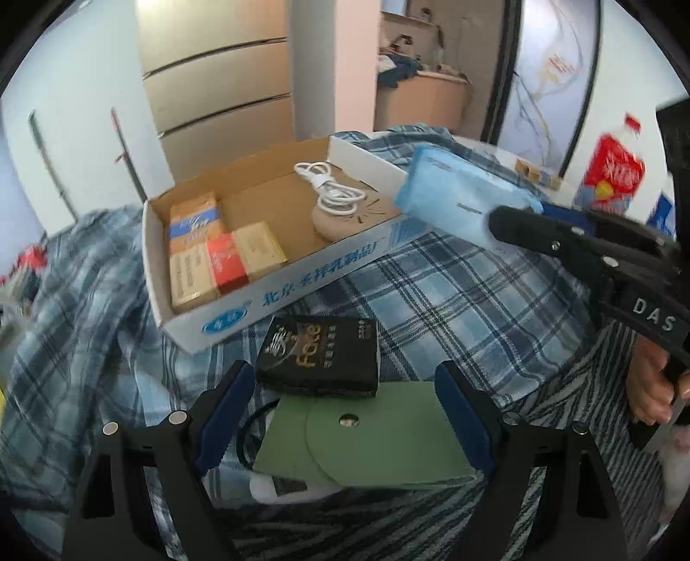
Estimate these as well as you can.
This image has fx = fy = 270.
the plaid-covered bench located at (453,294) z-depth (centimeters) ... 19.9
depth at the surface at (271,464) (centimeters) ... 9.5
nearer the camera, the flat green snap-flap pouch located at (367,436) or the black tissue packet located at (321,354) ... flat green snap-flap pouch
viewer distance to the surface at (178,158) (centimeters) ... 74.3
